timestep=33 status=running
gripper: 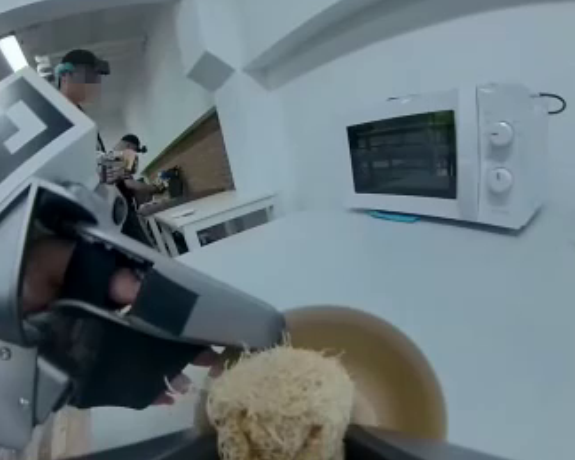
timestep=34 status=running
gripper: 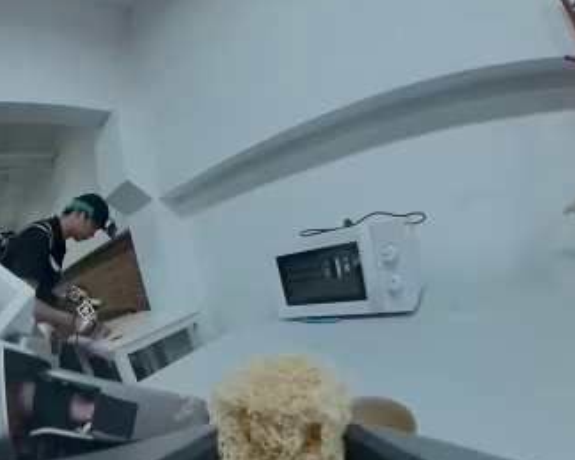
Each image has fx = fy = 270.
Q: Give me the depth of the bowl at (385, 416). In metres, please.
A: 0.25 metres.
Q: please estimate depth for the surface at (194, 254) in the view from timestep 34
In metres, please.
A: 1.75 metres.
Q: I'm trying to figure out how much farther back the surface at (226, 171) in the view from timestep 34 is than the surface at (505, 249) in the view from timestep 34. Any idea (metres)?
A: 0.65 metres.
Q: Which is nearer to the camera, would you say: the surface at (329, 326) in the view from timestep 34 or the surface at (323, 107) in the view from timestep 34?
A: The surface at (329, 326) in the view from timestep 34.
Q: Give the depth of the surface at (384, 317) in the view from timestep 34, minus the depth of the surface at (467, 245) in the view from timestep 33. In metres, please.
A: 0.28 metres.
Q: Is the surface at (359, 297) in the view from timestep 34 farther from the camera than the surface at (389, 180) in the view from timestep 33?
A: Yes.
